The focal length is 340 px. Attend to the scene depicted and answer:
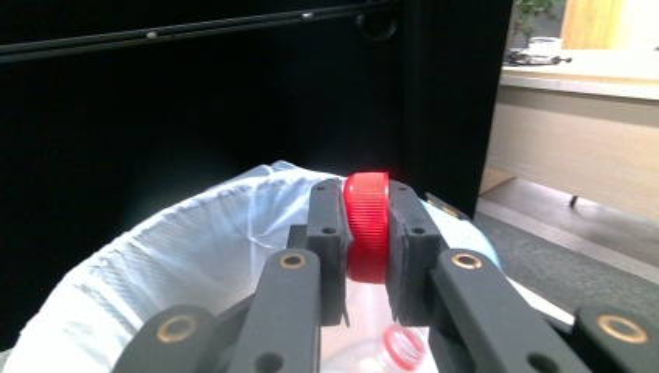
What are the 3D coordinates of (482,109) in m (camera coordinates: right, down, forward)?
(0.595, -0.295, 1.303)

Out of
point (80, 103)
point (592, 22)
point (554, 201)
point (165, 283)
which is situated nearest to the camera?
point (165, 283)

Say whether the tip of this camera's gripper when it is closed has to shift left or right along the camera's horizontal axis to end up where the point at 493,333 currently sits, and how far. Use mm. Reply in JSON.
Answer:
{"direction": "right", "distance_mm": 18}

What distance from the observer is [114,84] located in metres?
1.04

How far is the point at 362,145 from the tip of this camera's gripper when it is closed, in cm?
152.5

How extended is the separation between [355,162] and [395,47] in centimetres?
54.9

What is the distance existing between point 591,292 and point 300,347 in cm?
165.2

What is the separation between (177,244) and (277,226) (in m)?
0.08

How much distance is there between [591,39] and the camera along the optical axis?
10.188 feet

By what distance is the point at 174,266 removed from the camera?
0.28m

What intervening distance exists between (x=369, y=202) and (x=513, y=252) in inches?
66.64

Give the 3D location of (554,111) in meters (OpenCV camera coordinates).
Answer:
(0.971, -0.322, 1.446)

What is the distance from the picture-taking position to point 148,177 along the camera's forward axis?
1177 millimetres

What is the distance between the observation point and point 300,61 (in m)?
1.31

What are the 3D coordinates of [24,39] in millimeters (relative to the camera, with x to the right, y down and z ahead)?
(-844, -405, 931)

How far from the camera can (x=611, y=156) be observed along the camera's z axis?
4.334ft

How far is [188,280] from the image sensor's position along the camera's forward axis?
11.31 inches

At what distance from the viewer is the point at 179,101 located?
3.760 feet

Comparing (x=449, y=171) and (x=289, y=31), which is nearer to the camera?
(x=289, y=31)

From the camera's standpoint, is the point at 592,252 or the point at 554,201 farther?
the point at 554,201

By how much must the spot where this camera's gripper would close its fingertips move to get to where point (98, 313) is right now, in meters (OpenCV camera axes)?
(-0.150, 0.072, 0.093)

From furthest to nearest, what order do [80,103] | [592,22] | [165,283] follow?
[592,22], [80,103], [165,283]

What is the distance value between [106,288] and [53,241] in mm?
1160

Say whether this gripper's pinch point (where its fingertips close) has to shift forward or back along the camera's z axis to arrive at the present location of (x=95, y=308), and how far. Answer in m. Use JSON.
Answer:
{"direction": "forward", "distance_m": 0.093}

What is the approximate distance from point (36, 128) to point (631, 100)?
196.6 centimetres

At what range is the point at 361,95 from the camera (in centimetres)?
151.2

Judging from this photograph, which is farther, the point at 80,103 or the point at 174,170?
the point at 174,170
